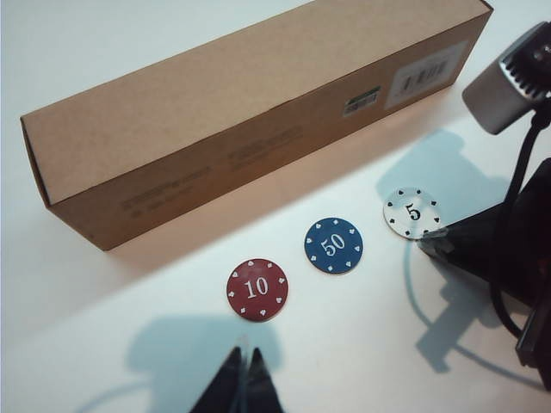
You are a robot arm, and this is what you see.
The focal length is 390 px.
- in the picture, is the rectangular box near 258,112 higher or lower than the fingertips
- higher
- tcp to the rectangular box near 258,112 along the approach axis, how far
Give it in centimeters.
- 15.5 centimeters
